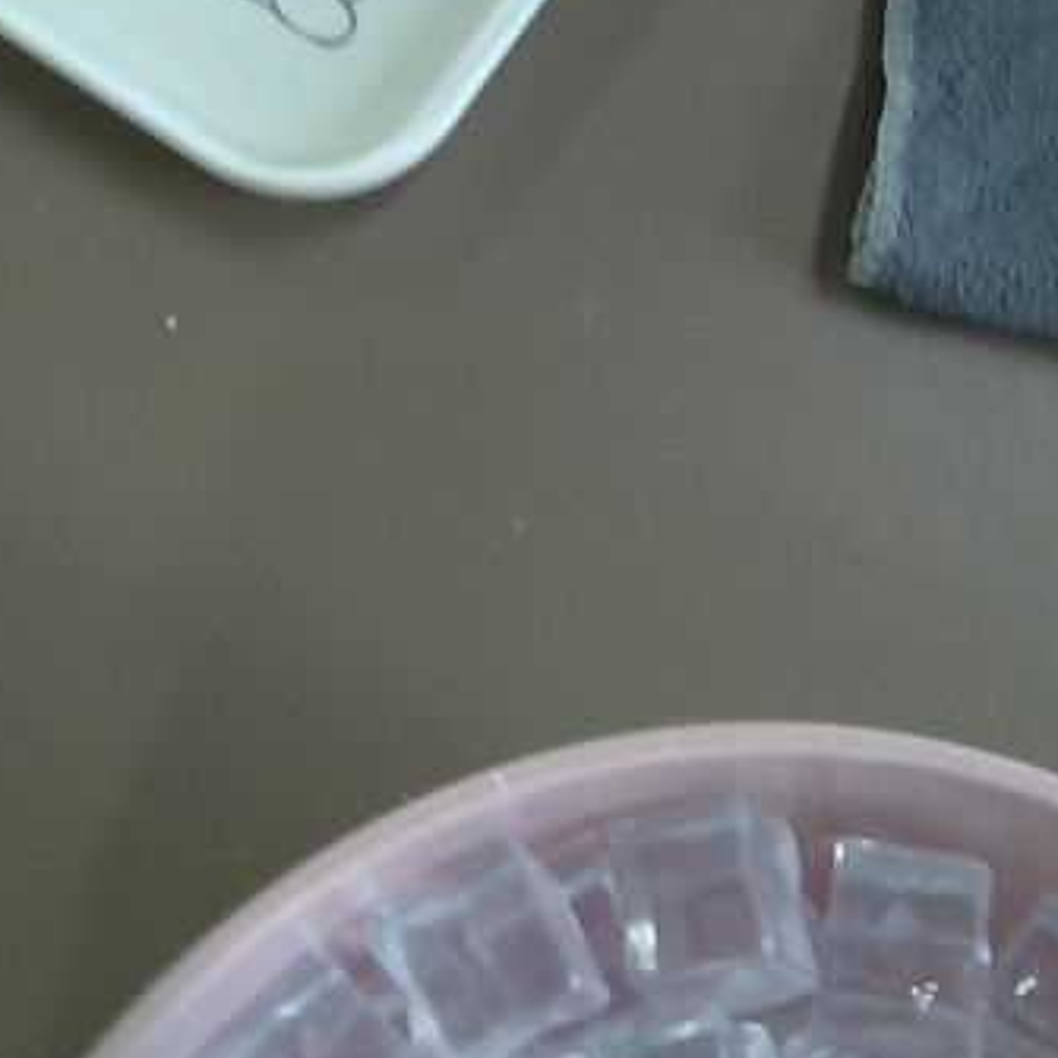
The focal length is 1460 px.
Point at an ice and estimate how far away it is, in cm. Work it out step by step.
Pixel: (718, 933)
Edges: (622, 923), (800, 894)
Size in the image = √((800 − 622)² + (923 − 894)²) = 180 px
Real size ≈ 2.4 cm
Distance from the camera = focal length × real size / size in the image = 1460 × 2.4 / 180 = 19.5 cm
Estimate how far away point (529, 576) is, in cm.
27.2
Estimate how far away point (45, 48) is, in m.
0.27
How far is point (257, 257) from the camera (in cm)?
28.0
